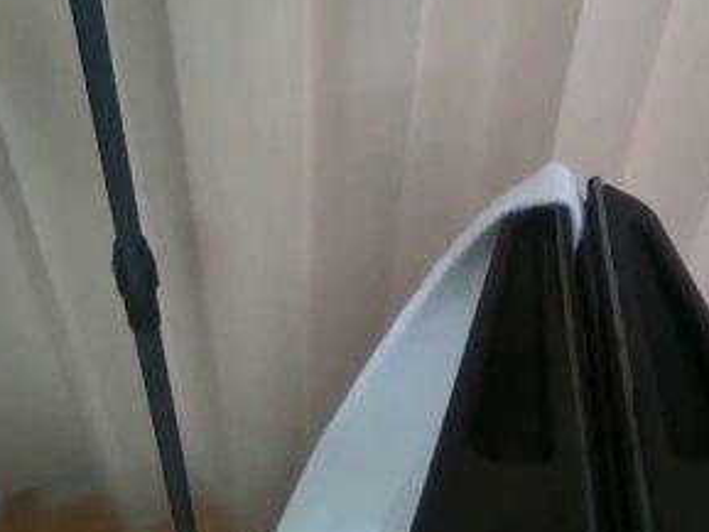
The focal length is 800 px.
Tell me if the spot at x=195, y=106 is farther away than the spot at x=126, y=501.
no
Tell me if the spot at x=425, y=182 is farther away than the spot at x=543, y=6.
yes
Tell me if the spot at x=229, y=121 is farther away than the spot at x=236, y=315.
no
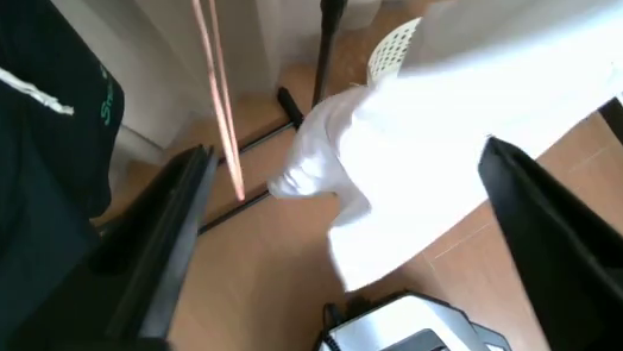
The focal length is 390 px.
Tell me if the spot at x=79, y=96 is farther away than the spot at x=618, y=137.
no
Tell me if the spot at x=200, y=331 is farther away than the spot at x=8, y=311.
yes
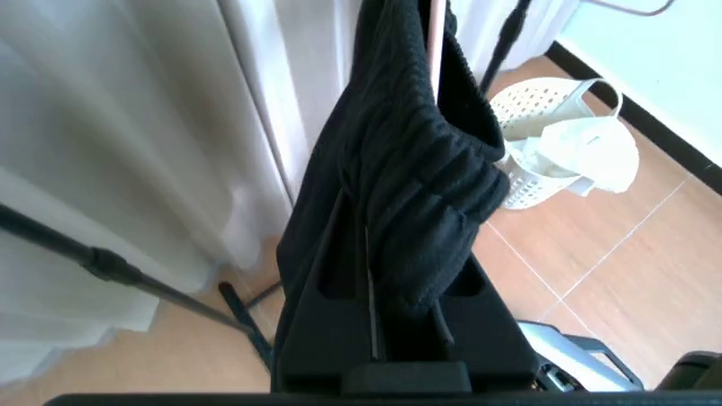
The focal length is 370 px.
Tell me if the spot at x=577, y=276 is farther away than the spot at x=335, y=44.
yes
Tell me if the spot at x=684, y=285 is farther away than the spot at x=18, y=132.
yes
